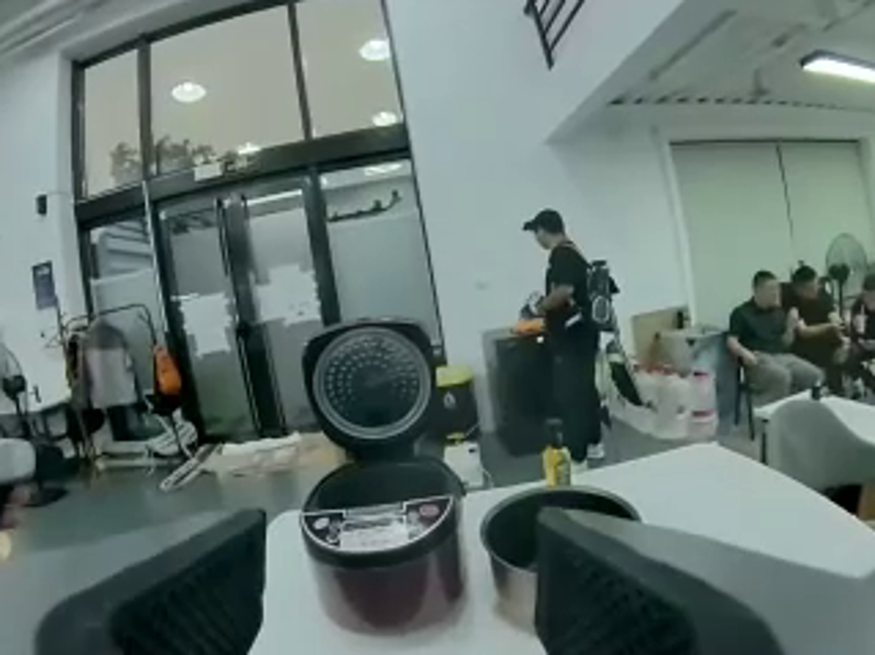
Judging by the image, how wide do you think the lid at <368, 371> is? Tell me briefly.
Close to 24.6 centimeters.
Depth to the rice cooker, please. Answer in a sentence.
The camera is 51.8 centimeters from the rice cooker.
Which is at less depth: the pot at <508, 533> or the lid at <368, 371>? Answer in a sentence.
That's the pot.
